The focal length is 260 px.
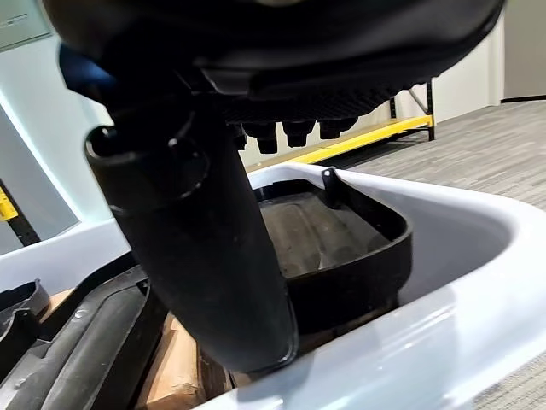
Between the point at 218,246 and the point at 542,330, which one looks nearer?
the point at 218,246

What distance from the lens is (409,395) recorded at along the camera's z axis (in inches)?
4.01

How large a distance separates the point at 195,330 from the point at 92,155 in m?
0.053

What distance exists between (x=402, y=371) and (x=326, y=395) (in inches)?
1.27

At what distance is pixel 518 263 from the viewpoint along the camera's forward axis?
0.116 metres

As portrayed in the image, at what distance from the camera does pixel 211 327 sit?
0.072 m

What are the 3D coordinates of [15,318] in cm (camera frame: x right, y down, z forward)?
(-21.9, 9.2, 21.7)

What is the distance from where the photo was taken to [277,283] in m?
0.076

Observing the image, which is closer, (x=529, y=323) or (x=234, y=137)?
(x=234, y=137)

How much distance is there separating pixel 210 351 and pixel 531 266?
0.140m

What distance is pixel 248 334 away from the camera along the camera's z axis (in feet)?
0.243

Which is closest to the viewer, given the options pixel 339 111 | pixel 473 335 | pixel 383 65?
pixel 383 65

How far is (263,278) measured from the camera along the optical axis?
0.232 ft

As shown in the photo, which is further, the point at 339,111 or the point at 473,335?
the point at 473,335

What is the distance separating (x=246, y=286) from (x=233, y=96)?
4.6 centimetres

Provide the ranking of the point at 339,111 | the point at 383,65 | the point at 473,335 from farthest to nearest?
1. the point at 473,335
2. the point at 339,111
3. the point at 383,65

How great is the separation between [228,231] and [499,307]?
0.123m

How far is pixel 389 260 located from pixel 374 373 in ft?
0.166

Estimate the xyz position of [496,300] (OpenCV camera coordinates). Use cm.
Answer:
(9.6, 3.8, 11.0)

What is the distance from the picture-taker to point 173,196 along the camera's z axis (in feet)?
0.175

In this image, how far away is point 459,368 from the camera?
10.6 centimetres

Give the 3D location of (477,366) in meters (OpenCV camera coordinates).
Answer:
(0.086, 0.065, 0.107)

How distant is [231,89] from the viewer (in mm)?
54
